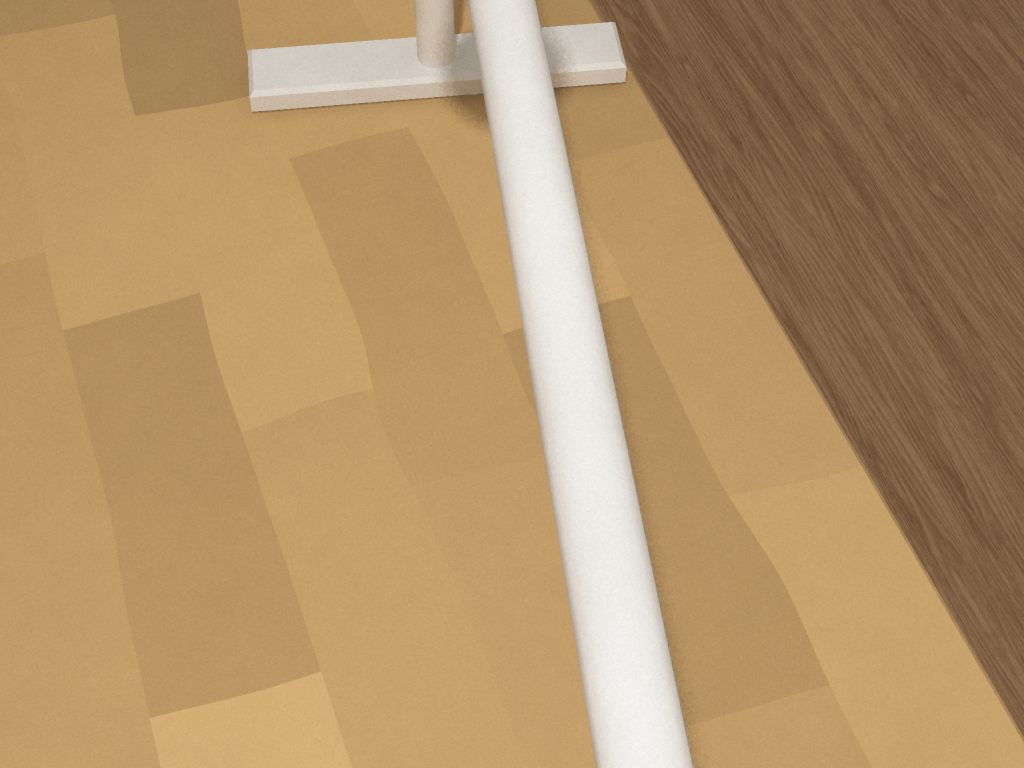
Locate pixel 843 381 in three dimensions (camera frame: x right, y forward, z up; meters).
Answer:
(0.289, 1.477, 0.002)

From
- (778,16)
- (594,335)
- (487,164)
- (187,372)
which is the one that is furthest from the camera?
(778,16)

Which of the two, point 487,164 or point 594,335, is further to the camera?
point 487,164

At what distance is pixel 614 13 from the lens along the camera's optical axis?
178.6 cm

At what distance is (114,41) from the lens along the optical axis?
74.8 centimetres

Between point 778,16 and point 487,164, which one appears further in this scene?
point 778,16

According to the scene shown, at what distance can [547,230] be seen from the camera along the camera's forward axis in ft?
1.150

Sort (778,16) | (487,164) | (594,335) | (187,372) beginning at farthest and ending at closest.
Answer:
(778,16), (487,164), (187,372), (594,335)

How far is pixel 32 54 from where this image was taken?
0.742 meters

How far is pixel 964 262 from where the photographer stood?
1.566 meters

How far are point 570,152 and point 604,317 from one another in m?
0.091

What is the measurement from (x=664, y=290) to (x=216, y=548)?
0.200 metres

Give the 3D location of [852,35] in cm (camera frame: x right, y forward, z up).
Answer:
(35.4, 176.6, 36.3)

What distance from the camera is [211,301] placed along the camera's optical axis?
653 mm

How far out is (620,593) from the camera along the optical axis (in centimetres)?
29.6

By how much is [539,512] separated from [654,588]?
0.292 metres

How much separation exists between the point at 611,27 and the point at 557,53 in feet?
0.096

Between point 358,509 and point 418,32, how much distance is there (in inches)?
8.82

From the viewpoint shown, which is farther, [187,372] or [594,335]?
[187,372]

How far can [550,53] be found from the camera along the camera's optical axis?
726mm

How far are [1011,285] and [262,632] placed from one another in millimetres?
1137

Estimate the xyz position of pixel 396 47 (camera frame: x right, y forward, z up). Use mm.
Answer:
(-50, 728, 144)

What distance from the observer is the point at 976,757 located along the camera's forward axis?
1.755 ft
